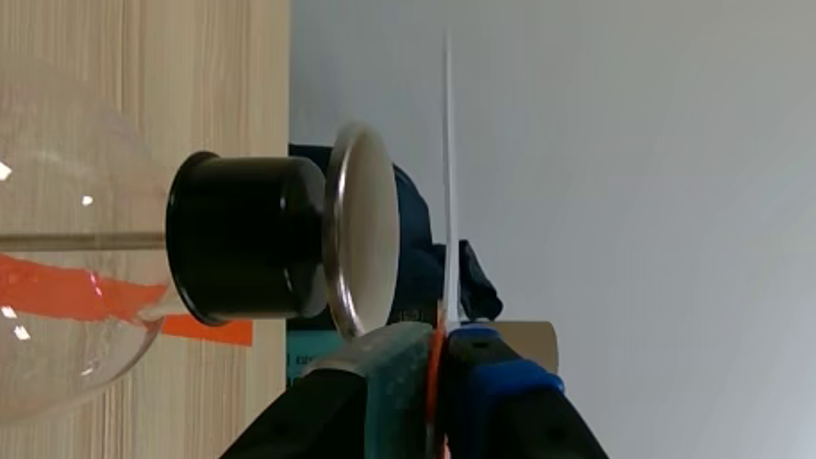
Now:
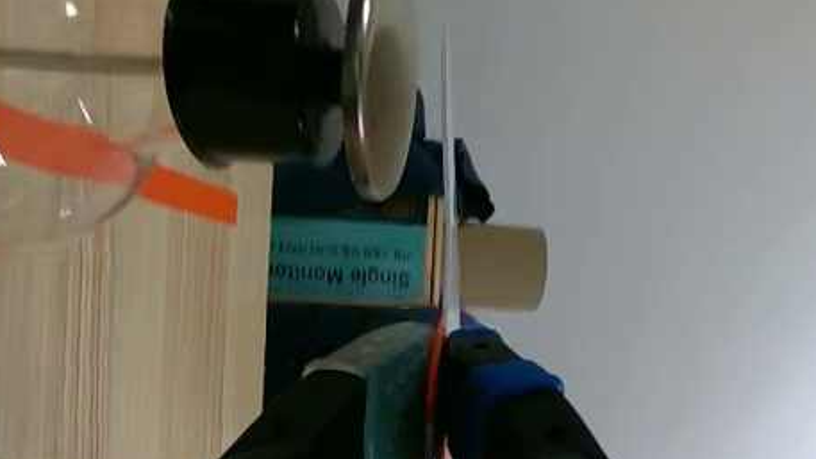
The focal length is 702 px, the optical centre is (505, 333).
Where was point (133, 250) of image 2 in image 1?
[150, 397]
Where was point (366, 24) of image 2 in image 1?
[342, 191]
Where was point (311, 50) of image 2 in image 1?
[298, 217]
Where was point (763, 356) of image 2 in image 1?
[784, 426]
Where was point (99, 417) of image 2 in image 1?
out of view
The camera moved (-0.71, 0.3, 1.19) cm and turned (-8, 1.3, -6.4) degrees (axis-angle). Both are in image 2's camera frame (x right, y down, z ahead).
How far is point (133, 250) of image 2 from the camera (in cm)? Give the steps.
In image 1: (150, 397)
Lens distortion: small
Without the rotation = (150, 397) rotated by (8, -1.3, 6.4) degrees = (130, 258)
Disparity in y = 258 − 250 = 8 px, too small to triangulate
Estimated depth ≈ 33.1 cm
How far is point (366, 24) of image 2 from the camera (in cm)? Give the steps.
In image 1: (342, 191)
Lens distortion: small
Without the rotation = (342, 191) rotated by (8, -1.3, 6.4) degrees = (341, 65)
Disparity in y = 65 − 24 = 41 px
Pixels from centre = 65 − 333 = -268 px
Depth = (focal length × move down − pixels from centre × move ahead) ÷ disparity = (702 × 0.3 − (-268) × 1.19) ÷ 41 = (210.6 − (-318.92)) ÷ 41 = 529.52 ÷ 41 = 12.9 cm
